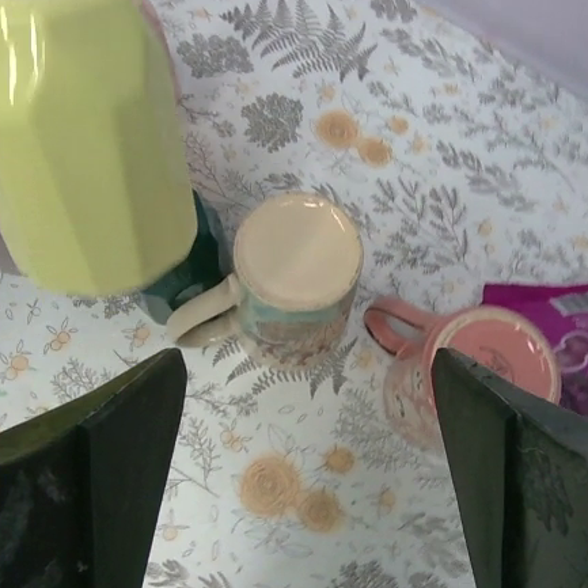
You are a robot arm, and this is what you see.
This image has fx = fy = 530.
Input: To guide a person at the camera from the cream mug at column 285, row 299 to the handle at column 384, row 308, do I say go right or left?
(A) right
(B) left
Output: (A) right
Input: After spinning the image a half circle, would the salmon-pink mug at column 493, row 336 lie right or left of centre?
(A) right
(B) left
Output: (B) left
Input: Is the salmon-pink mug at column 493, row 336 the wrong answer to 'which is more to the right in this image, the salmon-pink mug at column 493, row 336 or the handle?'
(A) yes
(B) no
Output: (B) no
